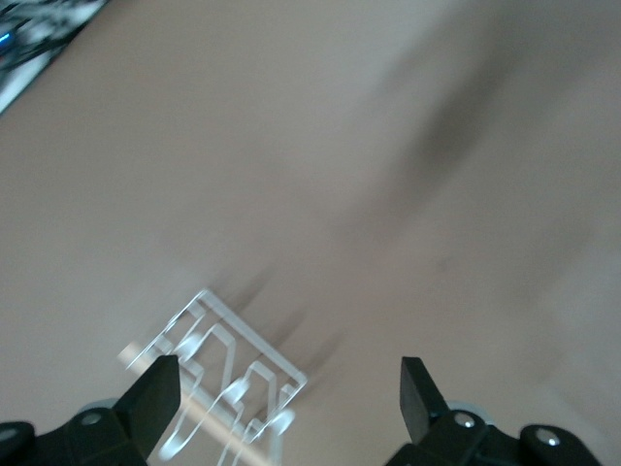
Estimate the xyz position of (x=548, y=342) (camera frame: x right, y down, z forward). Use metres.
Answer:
(0.417, 0.186, 0.660)

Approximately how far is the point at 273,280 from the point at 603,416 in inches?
25.34

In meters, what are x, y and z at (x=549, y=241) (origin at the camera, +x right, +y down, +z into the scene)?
(0.413, 0.007, 0.653)

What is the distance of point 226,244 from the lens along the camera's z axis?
23.91 inches

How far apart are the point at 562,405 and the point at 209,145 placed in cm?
76.2

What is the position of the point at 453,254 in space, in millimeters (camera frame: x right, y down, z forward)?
(238, 30, 639)

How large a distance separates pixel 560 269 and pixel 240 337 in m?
0.566

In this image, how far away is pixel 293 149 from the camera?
61.0cm

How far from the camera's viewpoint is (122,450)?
85 millimetres

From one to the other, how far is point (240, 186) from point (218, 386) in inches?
12.96

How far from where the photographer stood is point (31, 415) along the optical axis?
59.4cm

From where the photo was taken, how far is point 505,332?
25.70 inches

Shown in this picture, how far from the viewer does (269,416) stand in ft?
2.045

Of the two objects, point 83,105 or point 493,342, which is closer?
point 83,105

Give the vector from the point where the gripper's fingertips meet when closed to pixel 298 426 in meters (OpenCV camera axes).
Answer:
(-0.015, 0.256, 0.465)

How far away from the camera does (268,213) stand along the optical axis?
0.611 metres

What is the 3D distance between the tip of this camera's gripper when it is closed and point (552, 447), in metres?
0.101

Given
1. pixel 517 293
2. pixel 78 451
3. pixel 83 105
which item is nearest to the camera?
pixel 78 451

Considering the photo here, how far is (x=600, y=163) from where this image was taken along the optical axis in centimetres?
65.4

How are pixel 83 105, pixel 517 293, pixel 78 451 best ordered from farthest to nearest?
pixel 517 293, pixel 83 105, pixel 78 451

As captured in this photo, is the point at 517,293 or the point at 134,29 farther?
the point at 517,293

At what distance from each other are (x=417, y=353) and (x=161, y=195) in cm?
49.9

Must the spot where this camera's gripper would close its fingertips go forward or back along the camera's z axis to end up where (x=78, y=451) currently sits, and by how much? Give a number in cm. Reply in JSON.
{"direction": "back", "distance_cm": 7.3}

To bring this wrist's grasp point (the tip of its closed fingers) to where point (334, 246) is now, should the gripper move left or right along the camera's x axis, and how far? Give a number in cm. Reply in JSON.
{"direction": "right", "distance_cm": 4.4}

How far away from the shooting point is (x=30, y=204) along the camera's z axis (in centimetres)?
58.1

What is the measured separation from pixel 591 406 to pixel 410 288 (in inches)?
15.83

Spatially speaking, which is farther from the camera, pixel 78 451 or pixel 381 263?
pixel 381 263
